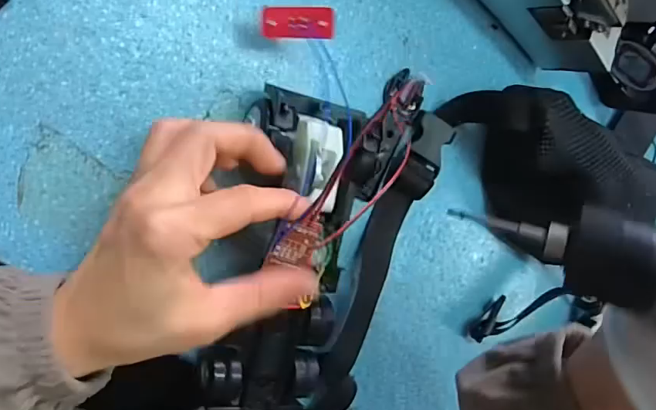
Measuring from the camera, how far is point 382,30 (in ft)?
0.998

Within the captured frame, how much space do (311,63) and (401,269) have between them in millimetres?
159

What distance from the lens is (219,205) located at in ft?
0.633

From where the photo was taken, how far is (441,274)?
0.366m

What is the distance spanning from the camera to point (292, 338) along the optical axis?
27.2 cm

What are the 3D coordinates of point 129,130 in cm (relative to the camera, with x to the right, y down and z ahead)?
(-10.3, -4.1, 23.4)

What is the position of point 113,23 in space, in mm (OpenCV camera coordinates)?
(-108, -99, 220)

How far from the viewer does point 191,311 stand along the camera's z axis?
0.195 metres

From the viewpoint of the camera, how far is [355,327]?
305 millimetres

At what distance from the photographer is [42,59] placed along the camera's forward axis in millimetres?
203

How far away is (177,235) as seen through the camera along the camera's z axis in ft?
0.592

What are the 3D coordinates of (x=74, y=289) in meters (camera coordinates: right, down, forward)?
(-0.111, 0.036, 0.186)

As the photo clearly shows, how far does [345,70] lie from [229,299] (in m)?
0.168

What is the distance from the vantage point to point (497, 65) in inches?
14.16
